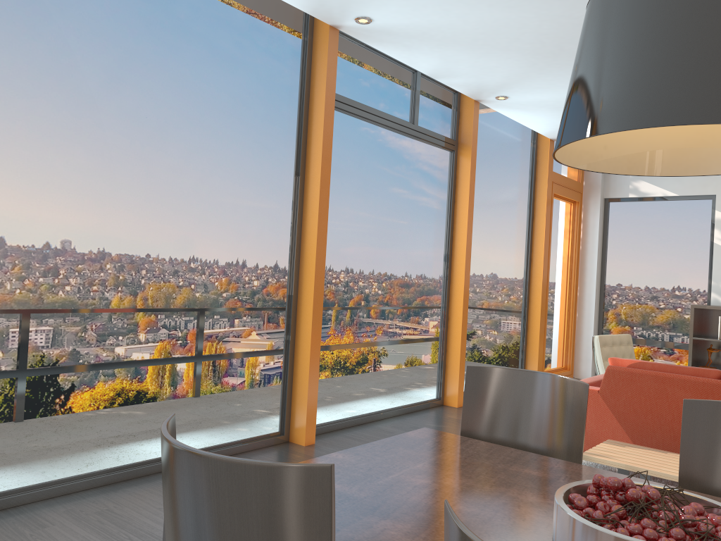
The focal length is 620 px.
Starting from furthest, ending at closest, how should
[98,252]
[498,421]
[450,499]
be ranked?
[98,252], [498,421], [450,499]

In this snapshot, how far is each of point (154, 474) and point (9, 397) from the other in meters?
1.02

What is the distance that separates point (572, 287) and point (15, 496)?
290 inches

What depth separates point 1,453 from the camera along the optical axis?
3.18 meters

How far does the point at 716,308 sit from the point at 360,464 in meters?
6.82

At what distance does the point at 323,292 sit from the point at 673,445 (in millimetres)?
2539

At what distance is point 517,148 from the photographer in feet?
25.0

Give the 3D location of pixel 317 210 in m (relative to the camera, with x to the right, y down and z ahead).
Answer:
(-0.32, -0.41, 4.66)

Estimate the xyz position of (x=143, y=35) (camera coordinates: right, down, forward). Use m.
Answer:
(-1.29, -1.37, 3.72)

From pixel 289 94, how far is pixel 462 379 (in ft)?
11.1

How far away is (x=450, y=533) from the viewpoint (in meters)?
0.88

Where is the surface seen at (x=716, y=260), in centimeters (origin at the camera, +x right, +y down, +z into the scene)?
(453, -6, 794)

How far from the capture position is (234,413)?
14.3 feet

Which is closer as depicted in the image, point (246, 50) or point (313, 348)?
point (246, 50)

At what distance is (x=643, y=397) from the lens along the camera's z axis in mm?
3891

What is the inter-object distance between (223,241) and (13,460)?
5.78ft

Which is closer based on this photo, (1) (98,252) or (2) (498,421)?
(2) (498,421)

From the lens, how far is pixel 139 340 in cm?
376

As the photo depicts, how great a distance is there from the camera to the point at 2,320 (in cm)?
316

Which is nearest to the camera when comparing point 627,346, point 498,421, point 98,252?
point 498,421

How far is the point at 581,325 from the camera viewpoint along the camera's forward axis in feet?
29.0

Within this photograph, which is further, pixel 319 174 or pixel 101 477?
pixel 319 174

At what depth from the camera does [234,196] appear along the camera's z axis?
4283mm
